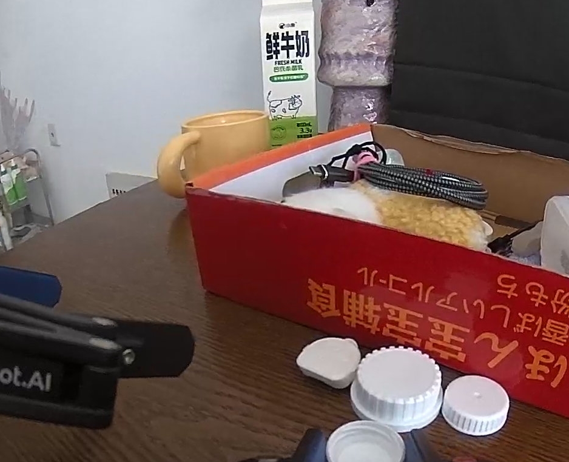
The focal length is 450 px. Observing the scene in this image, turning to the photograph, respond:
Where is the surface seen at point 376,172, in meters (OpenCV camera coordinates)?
(0.055, -0.037, 0.273)

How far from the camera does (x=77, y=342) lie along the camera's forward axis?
0.282 ft

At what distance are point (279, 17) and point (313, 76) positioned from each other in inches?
3.80

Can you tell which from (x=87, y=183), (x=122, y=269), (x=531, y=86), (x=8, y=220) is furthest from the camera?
(x=8, y=220)

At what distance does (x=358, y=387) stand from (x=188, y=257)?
0.199 metres

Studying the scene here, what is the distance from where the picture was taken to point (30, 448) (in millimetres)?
174

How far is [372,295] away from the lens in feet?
0.663

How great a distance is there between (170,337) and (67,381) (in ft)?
0.187

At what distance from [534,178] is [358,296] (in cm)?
22.7

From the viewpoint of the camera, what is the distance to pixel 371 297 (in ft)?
0.666

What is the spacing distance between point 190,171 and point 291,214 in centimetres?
27.0

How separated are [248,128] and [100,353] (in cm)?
38.1

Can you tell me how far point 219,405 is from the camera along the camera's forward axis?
7.59 inches

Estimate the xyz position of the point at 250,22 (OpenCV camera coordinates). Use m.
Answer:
(-0.078, -0.403, 0.802)

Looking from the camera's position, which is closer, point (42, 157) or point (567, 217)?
point (567, 217)

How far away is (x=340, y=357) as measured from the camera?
198mm

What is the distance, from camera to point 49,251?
0.391 m

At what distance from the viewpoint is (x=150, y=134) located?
43.54 inches

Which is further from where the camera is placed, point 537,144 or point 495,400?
point 537,144

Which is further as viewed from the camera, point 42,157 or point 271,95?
point 42,157

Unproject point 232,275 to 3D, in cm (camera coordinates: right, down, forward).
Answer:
(-3.1, 2.5, 26.2)

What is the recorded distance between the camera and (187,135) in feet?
1.424

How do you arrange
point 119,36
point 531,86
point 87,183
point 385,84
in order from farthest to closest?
point 87,183
point 119,36
point 385,84
point 531,86
